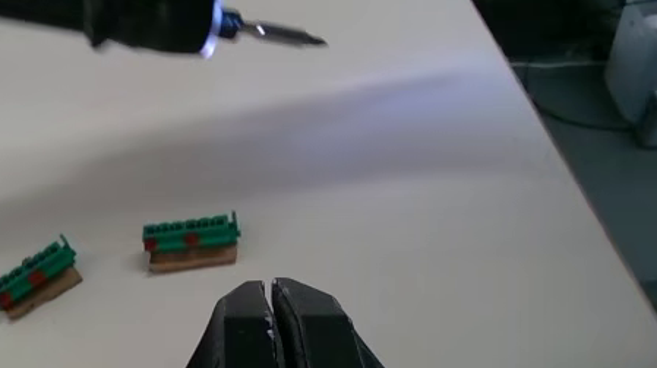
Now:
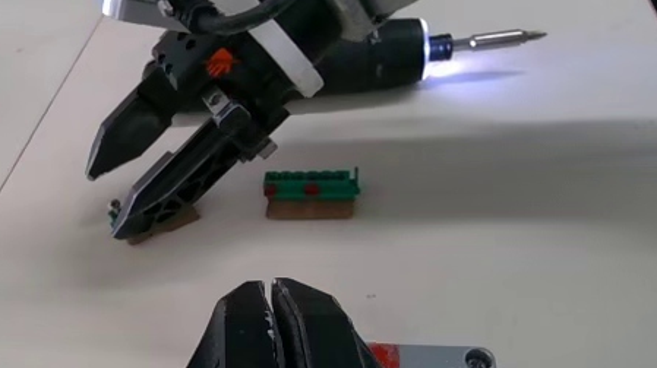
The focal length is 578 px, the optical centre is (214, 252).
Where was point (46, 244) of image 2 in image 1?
out of view
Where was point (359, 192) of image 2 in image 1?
[239, 234]
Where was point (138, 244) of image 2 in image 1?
[19, 319]
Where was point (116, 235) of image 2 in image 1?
out of view
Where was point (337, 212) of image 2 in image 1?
[220, 258]
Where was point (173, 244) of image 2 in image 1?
[58, 312]
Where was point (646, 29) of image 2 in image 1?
[477, 51]
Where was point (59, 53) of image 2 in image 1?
out of view
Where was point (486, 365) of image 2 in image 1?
out of view
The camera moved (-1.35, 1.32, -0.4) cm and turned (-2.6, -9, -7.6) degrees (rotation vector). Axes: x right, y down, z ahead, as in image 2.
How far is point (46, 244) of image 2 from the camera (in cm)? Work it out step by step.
In image 1: out of view, so can't triangulate
Estimated depth: about 32.9 cm
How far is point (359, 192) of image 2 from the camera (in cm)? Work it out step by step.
In image 1: (239, 234)
Lens distortion: small
Without the rotation = (239, 234) rotated by (2.6, 9, 7.6) degrees = (335, 217)
Parallax in y = 217 - 192 = 25 px
Pixels from centre = 217 - 252 = -35 px
Depth = (focal length * move down - pixels from centre * move ahead) / parallax = (578 * 1.32 - (-35) * (-0.4)) / 25 = (762.96 - 14) / 25 = 748.96 / 25 = 30.0 cm
